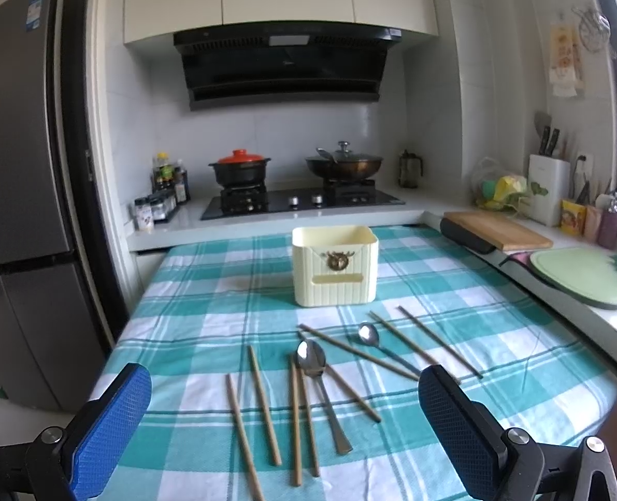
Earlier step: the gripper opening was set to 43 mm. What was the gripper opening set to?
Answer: The gripper opening was set to 43 mm.
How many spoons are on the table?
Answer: Two spoons
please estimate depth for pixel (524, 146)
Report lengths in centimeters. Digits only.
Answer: 97.4
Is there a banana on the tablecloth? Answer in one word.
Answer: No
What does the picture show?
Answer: A kitchen where a gripper faces a table with a checked cloth, on which chopsticks and spoons lie in front of a cream container, with a stove behind.
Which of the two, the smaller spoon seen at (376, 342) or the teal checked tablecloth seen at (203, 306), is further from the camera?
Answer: teal checked tablecloth
